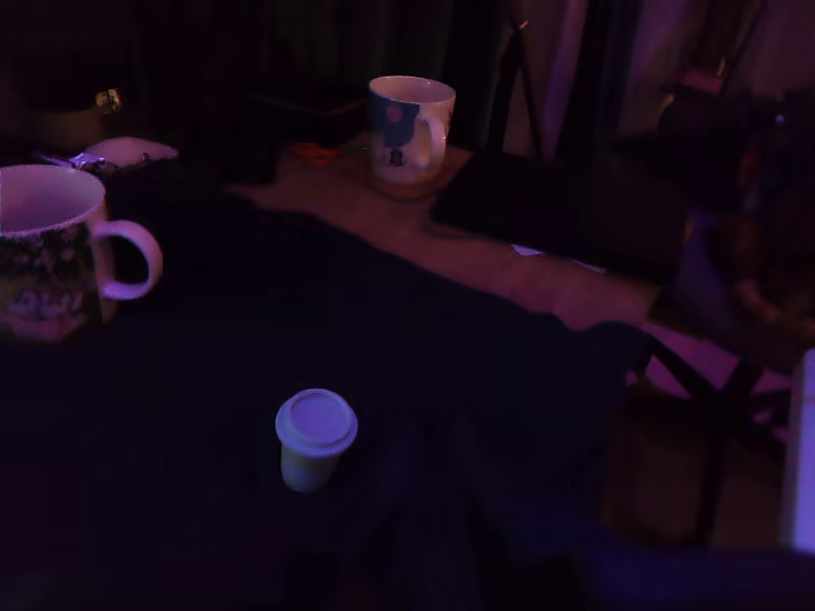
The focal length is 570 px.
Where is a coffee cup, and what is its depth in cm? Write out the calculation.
Position in the image: (60, 287)
Edge pixels: (81, 171), (81, 327)
Apparent size = 327 - 171 = 156 px
Real size ≈ 9.3 cm
Distance from the camera = focal length * real size / apparent size = 570 * 9.3 / 156 = 34.0 cm
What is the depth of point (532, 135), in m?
1.354
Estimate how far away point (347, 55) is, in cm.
81.5
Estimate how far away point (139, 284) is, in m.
0.348
